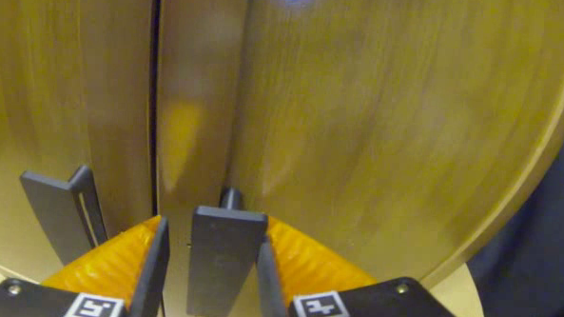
Range to the spot at pixel <425, 250> in cm? No need to be exact. Answer: 20cm
How far back from the lens is the spot at pixel <457, 203> in cm? No need to be exact. Answer: 17cm
Based on this photo, what's the distance between the spot at pixel <258, 29> and the spot at pixel <457, 203> in cm? No need to be exact. Answer: 16cm
Tell me how far into the scene the spot at pixel <333, 90> sits, measured from the camera. Answer in cm. No need to be exact. Answer: 11cm
How far off is the spot at pixel <274, 256> from whoever took this picture in cm? No need to be exact. Answer: 11cm
